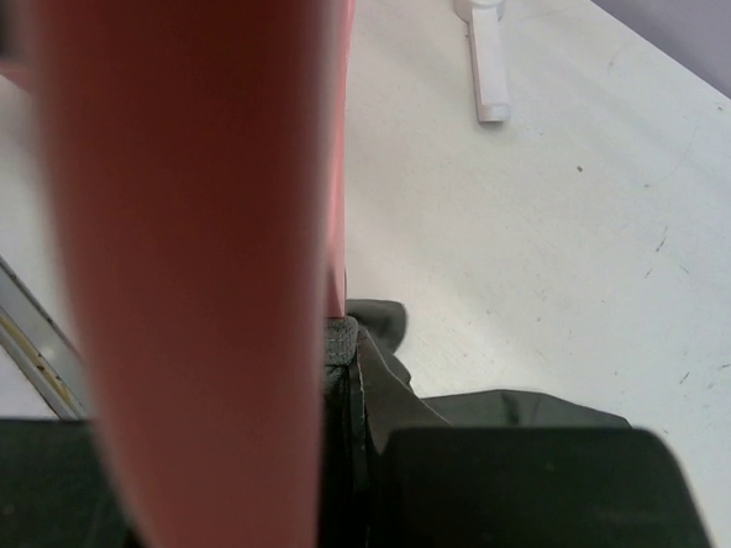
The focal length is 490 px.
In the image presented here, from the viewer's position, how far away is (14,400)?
1.253 ft

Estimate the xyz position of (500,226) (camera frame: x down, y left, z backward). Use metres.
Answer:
(-0.047, -0.134, -0.484)

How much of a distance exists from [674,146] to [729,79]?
4.67 inches

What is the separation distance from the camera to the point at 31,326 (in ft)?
1.340

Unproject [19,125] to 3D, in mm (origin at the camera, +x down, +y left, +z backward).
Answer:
(-149, 347, -475)

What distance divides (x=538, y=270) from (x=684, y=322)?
14.6 cm

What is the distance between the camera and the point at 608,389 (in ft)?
1.415

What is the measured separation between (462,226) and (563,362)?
0.517 feet

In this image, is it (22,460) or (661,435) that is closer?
(22,460)

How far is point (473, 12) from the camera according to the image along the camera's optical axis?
1.840 feet

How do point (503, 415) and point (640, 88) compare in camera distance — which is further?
point (640, 88)

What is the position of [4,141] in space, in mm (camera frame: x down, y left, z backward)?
(-131, 356, -468)

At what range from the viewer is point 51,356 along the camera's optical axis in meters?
0.400

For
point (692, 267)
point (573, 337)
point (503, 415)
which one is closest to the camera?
point (503, 415)

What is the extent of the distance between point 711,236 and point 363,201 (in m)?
0.361

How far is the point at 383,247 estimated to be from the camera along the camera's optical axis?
464 mm

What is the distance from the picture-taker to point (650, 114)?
1.819 ft

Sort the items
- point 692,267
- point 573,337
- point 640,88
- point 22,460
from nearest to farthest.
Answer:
point 22,460
point 573,337
point 692,267
point 640,88

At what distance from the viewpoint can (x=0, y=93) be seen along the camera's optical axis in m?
0.486

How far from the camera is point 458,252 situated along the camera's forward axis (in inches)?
18.46

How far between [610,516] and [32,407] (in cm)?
46.1

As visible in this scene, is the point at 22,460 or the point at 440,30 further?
the point at 440,30
